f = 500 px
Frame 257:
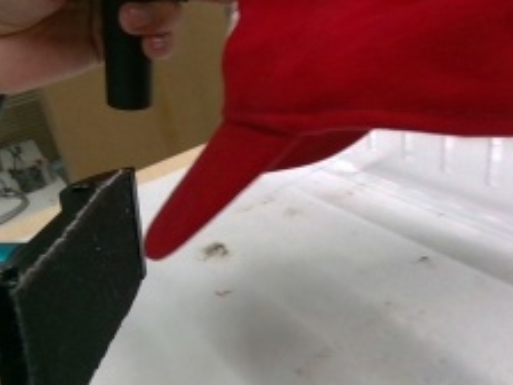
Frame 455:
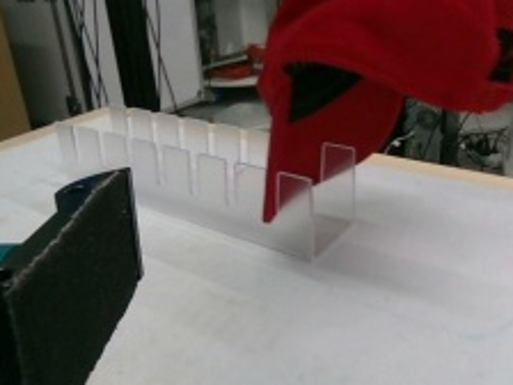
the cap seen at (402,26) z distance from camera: 236 mm
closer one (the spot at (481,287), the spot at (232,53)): the spot at (481,287)
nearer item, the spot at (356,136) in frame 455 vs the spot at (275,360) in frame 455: the spot at (275,360) in frame 455
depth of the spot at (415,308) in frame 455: 309 mm
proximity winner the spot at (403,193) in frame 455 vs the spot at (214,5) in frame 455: the spot at (403,193) in frame 455
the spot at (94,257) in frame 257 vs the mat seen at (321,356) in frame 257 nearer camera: the spot at (94,257) in frame 257
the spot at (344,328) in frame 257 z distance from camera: 289 mm
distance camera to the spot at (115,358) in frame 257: 309 mm
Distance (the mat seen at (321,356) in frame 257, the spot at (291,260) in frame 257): 96 mm
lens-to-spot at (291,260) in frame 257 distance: 360 mm
